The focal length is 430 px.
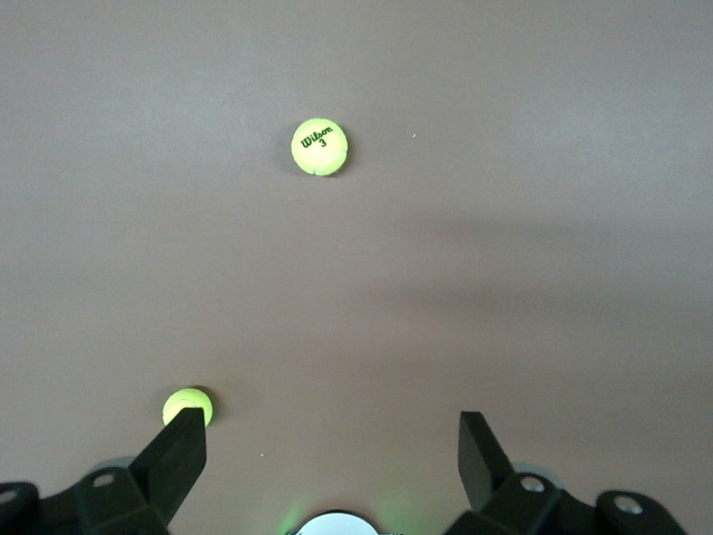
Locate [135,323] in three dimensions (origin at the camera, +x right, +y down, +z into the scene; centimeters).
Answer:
(-32.5, 7.4, 62.1)

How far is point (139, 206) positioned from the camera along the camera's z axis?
0.581 m

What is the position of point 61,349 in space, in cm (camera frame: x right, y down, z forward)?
(-43.9, 11.3, 62.9)

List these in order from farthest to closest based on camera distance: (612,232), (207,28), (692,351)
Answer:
1. (692,351)
2. (612,232)
3. (207,28)

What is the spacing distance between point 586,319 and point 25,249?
803mm

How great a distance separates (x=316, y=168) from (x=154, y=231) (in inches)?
9.78

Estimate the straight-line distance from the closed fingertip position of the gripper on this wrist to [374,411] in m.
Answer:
0.518

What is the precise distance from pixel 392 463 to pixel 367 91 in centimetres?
55.0

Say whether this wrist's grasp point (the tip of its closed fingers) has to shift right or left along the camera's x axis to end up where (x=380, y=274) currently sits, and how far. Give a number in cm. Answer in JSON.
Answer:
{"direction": "right", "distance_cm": 3.9}

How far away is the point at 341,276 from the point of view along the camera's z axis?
60.8 cm

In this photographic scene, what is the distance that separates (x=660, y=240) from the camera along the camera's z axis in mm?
601

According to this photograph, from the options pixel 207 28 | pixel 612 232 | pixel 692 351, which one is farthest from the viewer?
pixel 692 351

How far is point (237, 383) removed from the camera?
64.5 centimetres

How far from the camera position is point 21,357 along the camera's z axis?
0.631 m

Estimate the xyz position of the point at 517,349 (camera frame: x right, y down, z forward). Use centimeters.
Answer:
(23.3, 11.4, 63.7)

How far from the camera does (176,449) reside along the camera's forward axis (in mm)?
128

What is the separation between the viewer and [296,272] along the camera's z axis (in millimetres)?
606

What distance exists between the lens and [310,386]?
25.48 inches

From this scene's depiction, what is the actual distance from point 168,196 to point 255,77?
0.639ft

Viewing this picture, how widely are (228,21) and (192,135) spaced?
0.480 ft

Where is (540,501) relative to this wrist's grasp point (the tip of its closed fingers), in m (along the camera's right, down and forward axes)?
(0.053, -0.009, -0.064)

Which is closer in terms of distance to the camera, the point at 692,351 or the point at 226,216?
the point at 226,216

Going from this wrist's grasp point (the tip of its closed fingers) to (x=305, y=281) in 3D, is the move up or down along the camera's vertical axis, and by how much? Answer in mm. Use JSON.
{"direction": "up", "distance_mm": 49}

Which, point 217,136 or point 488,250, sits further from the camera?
point 488,250

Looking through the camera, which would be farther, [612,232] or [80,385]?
[80,385]

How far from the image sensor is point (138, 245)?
1.949ft

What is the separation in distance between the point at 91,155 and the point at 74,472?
1.622 ft
